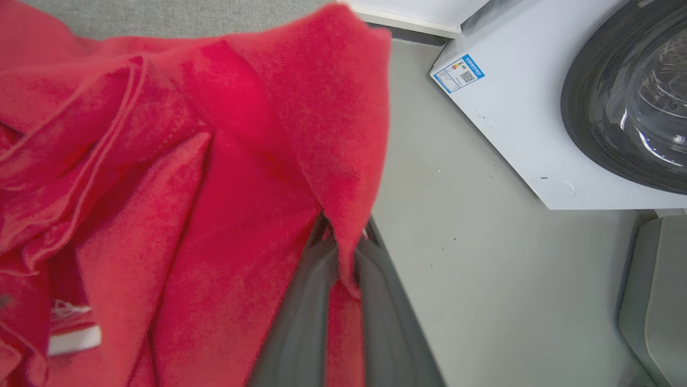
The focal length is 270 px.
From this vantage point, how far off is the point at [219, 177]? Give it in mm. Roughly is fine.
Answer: 142
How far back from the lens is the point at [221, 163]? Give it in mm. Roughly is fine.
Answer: 143
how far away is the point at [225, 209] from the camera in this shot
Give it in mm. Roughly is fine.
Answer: 139
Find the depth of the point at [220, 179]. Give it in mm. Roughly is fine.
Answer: 142
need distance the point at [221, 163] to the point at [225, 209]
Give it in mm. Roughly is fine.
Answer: 25
